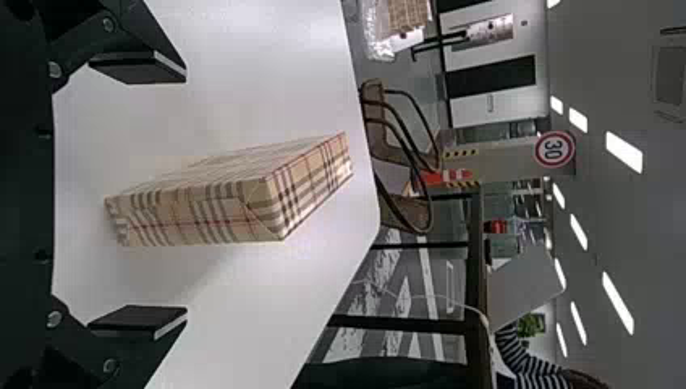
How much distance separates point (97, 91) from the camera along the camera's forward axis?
0.20 metres

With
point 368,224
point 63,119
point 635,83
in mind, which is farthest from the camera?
point 635,83

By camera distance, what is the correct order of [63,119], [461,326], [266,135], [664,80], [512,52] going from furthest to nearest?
1. [512,52]
2. [664,80]
3. [461,326]
4. [266,135]
5. [63,119]

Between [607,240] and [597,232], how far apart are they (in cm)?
48.4

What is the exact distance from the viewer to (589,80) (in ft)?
18.49

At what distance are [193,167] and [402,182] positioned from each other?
4.22 m

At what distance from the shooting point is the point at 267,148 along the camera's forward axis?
23.4 cm

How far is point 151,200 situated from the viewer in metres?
0.17

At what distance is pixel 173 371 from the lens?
22.4 cm

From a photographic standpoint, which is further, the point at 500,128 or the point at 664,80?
the point at 500,128

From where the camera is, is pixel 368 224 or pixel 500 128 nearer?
pixel 368 224

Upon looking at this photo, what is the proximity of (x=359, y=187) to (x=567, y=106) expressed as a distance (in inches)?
324.04

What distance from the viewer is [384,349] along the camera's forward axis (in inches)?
123.45

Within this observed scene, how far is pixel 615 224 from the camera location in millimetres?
5252

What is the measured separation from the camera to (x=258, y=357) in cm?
30.4

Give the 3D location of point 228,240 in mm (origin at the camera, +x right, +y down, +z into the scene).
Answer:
(-56, 23, 165)

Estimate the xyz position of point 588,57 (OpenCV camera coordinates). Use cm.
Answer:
(389.5, -219.8, 565.9)

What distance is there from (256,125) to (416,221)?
129.4 centimetres

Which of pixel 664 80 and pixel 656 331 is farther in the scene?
pixel 656 331

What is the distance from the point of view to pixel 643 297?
4605 millimetres

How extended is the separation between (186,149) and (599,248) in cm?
747.9

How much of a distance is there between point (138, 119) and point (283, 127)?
7.19 inches

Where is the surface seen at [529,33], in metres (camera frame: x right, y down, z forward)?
(4.621, -4.065, 8.881)
